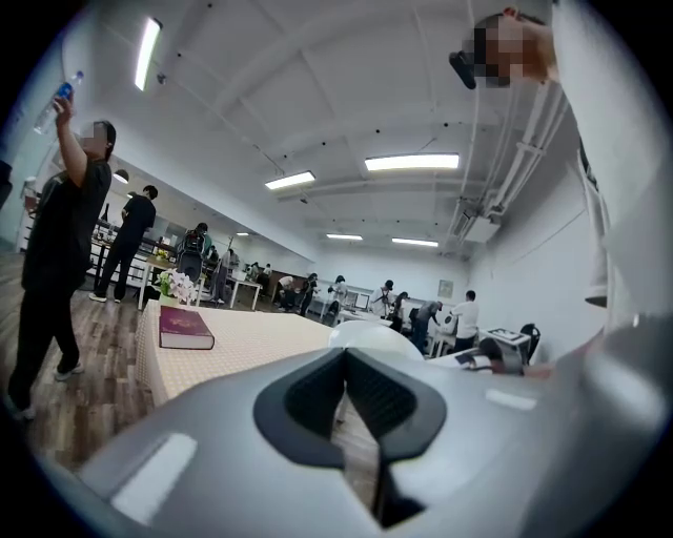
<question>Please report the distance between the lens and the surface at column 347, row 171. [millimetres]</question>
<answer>~2944 millimetres</answer>
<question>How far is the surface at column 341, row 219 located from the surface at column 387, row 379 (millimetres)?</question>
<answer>~4766 millimetres</answer>
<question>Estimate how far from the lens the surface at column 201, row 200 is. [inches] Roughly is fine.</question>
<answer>~100 inches</answer>
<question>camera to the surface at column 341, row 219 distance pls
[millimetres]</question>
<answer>~4576 millimetres</answer>
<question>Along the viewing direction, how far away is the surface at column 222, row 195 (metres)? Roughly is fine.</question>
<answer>~2.91 metres</answer>
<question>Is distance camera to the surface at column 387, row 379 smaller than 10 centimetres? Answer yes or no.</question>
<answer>yes</answer>
